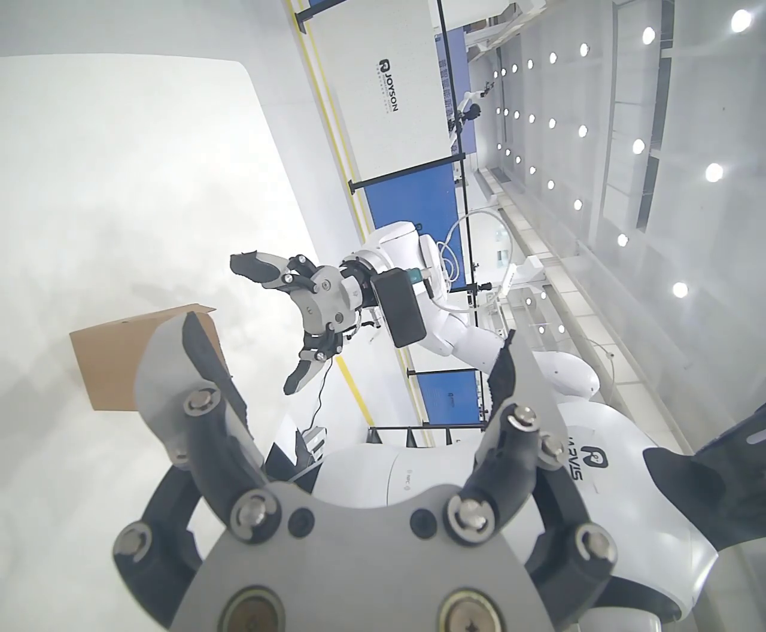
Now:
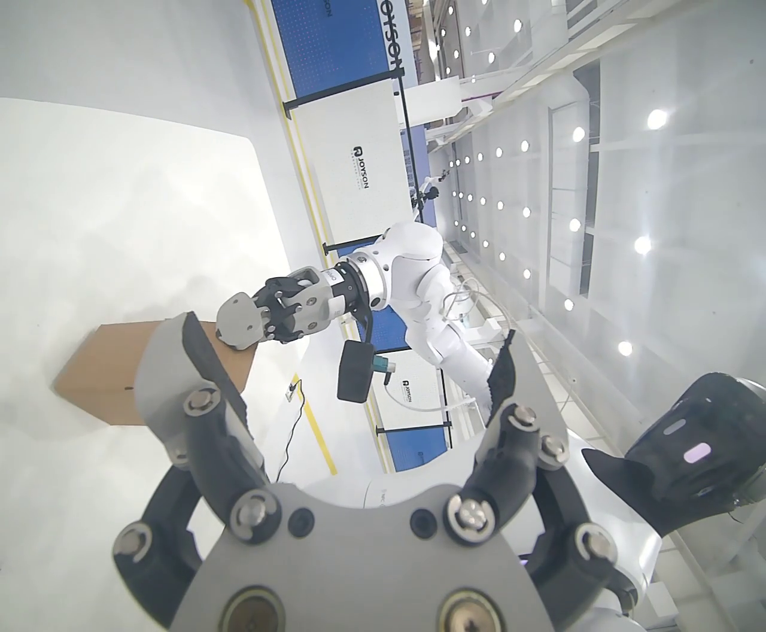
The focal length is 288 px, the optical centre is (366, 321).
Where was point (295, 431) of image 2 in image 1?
[327, 378]
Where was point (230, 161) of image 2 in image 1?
[218, 98]
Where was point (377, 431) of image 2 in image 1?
[408, 373]
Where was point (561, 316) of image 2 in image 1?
[613, 253]
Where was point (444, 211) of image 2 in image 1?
[486, 133]
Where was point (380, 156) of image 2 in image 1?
[411, 70]
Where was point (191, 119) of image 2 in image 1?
[188, 48]
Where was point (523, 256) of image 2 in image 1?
[575, 184]
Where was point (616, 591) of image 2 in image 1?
[659, 614]
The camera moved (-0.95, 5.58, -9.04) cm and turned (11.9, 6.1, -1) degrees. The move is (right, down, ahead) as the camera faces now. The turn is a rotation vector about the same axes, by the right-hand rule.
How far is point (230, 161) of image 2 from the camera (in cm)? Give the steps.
Same point in image 1: (218, 98)
Lens distortion: too large to triangulate
Depth ~ 60.8 cm
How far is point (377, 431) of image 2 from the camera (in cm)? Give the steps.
Same point in image 1: (408, 373)
Lens distortion: small
Without the rotation = (408, 373) rotated by (-11.9, -6.1, 1) degrees = (377, 438)
Parallax in y = 438 - 431 = 7 px, too small to triangulate
Depth ~ 455.3 cm
